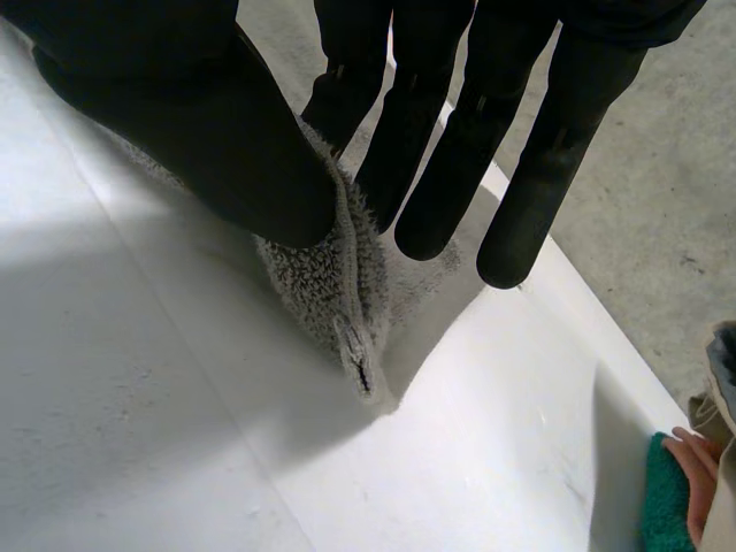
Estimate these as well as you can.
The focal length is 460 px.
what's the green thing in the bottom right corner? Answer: it looks like a piece of fuzzy green cloth with someone's fingers on it.
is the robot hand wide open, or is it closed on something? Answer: closed on something
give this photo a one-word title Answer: grasp
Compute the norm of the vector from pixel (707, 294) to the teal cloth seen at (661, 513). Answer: 14.8 inches
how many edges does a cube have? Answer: twelve edges
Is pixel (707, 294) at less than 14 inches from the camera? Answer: no
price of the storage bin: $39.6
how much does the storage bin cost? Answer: the storage bin costs $39.6.
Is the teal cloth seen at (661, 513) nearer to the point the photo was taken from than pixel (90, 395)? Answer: no
